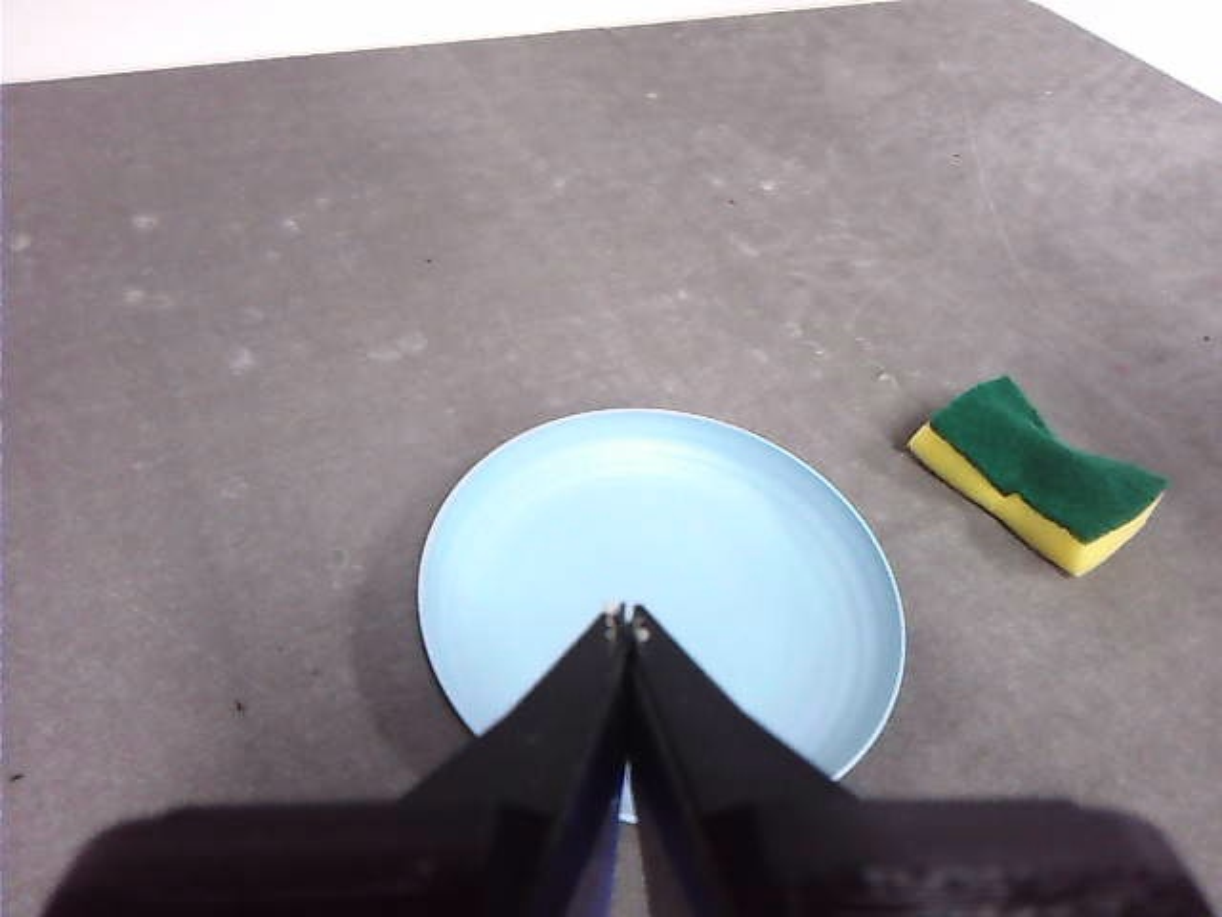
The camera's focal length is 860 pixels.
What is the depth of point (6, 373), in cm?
42.9
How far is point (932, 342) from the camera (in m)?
0.547
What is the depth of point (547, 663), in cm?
35.4
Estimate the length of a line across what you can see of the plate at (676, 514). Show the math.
Actual size ≈ 20.6 cm
Edge pixels: (422, 552), (901, 613)
Apparent size = √((901 − 422)² + (613 − 552)²) = 483 px
